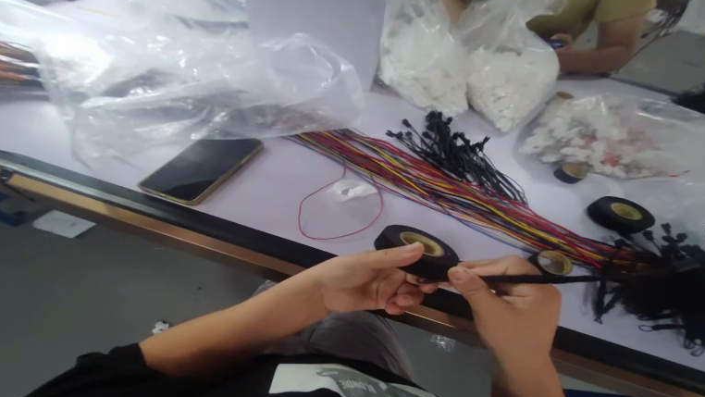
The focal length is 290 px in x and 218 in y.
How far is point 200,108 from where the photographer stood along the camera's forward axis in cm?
44.0

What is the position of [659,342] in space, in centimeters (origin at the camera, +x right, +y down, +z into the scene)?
(34.3, 20.9, 29.1)

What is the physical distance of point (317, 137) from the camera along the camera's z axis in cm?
47.8

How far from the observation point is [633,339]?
0.29 m

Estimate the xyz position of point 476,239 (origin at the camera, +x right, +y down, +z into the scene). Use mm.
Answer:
(155, 69, 362)

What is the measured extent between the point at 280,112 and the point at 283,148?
0.07 m

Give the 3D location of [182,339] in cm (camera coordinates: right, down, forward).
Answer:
(-13.9, 15.0, 20.8)

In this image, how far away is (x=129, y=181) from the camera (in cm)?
35.2

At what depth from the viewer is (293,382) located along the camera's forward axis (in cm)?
15.8

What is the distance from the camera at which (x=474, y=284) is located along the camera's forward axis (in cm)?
19.8

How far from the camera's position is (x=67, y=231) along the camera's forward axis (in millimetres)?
1029

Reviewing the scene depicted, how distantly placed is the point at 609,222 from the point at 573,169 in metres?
0.12

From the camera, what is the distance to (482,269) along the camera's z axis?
0.20 meters

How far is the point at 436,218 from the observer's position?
0.38 m
